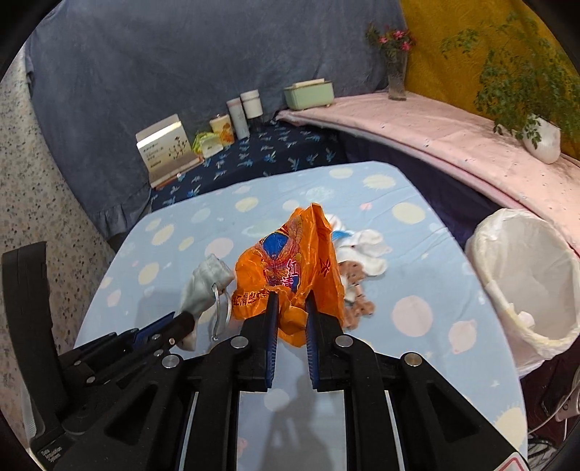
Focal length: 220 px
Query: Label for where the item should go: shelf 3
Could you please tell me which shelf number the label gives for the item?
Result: The label gives shelf 3.
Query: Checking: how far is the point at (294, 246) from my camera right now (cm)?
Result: 14.6
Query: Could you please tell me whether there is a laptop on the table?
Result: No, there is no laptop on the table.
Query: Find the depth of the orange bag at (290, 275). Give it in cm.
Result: 13.4
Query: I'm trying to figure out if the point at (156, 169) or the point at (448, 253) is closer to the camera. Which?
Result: point at (448, 253)
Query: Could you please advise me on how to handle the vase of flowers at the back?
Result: Please grip it gently and keep it upright so that it doesn't tip over or break.
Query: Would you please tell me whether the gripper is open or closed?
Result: The gripper is partly open, with a gap between its two black fingers.
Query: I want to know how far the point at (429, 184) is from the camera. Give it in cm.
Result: 57.2
